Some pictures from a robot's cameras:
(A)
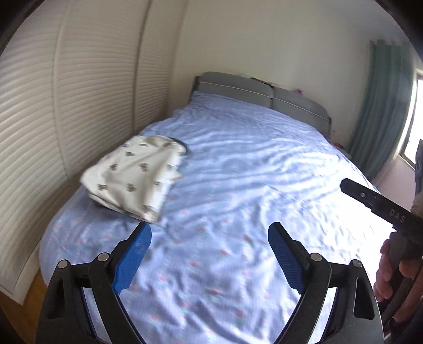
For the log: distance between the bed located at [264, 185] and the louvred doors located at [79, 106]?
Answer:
About 113.0 cm.
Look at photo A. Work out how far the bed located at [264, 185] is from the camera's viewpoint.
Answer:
50.6 cm or so.
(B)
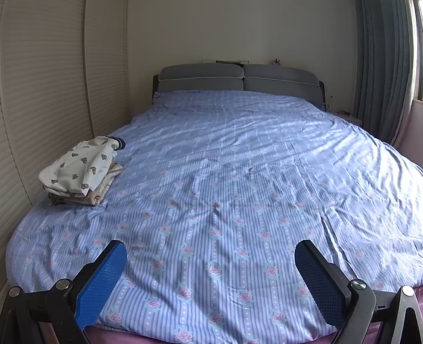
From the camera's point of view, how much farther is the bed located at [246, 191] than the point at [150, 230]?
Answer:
That's about 12.8 cm.
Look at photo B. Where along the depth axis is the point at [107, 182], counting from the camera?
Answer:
55.8 cm or so.
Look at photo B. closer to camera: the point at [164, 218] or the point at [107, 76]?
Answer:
The point at [164, 218], by the look of it.
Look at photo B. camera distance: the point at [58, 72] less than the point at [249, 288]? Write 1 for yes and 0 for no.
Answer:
0
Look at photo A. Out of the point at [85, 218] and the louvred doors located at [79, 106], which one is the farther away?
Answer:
The louvred doors located at [79, 106] is deeper.
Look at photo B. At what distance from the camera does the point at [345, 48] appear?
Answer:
The depth is 186.9 cm.
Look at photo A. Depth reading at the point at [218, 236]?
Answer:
Maybe 34.3 cm.
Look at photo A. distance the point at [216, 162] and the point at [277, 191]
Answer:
I get 23.5 cm.
